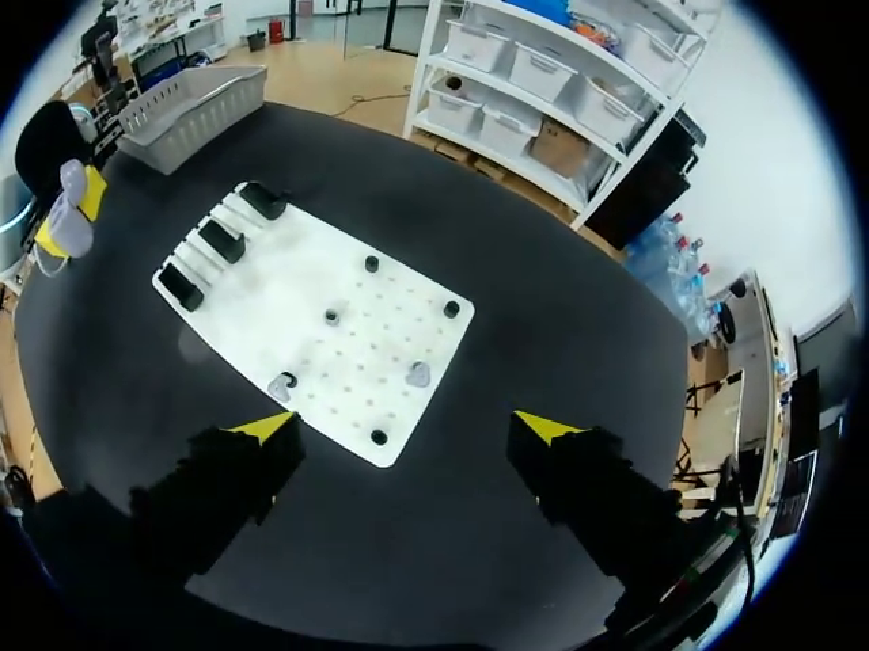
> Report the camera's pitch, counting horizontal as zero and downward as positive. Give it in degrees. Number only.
65
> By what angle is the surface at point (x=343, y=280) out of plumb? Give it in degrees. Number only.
90
